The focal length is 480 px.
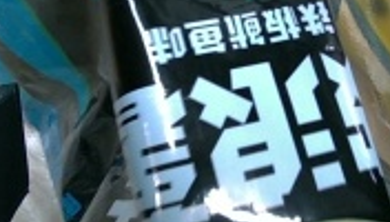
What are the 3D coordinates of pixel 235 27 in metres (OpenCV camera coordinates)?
(0.007, -0.014, 0.082)

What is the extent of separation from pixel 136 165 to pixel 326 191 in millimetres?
31

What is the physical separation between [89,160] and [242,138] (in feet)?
0.19

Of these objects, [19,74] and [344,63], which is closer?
[344,63]

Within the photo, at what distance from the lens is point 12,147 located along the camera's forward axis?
0.09m

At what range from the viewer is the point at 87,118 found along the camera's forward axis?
0.426 ft

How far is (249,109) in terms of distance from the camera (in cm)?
7.9

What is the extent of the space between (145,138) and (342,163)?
0.106 feet

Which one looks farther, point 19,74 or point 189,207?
point 19,74

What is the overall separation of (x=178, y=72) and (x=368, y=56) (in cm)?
12.9

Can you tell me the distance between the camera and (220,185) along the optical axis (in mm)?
76

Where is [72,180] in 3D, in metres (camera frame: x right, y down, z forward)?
(-0.035, 0.020, 0.139)

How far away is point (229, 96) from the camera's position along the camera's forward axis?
0.08 meters

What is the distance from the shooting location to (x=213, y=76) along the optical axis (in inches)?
3.13

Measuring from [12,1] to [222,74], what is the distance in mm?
60

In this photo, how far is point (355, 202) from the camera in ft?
0.26

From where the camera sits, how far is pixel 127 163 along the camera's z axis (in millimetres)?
79

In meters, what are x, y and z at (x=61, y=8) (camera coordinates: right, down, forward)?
(-0.030, -0.023, 0.106)

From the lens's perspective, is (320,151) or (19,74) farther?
(19,74)

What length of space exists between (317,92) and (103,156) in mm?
57

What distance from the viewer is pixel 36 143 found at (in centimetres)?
17.4
